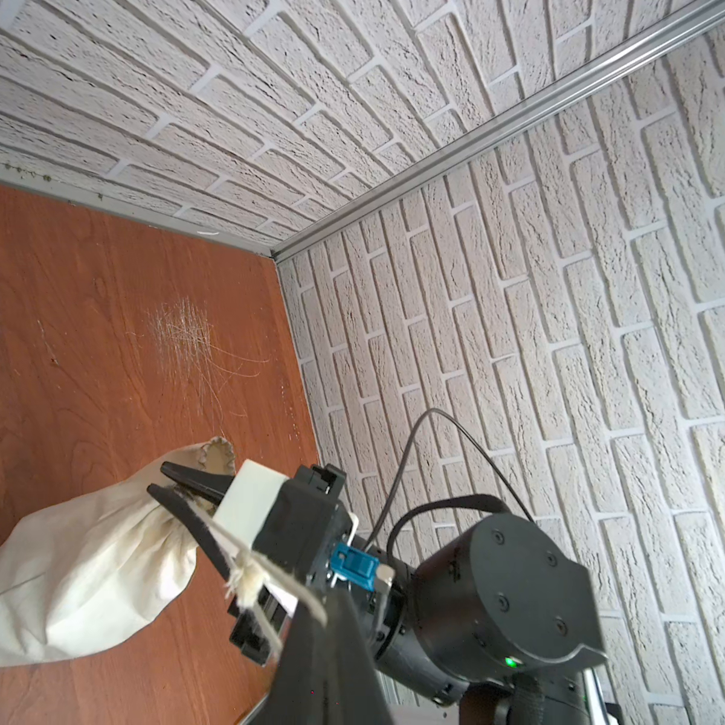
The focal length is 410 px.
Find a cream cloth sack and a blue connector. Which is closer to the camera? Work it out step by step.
Cream cloth sack: at (91, 565), depth ~ 26.2 cm
Blue connector: at (365, 562), depth ~ 19.6 cm
Depths: 19.6 < 26.2
Closer to the camera: blue connector
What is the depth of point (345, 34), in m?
0.464
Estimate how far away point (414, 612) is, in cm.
21.0
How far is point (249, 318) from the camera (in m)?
0.793
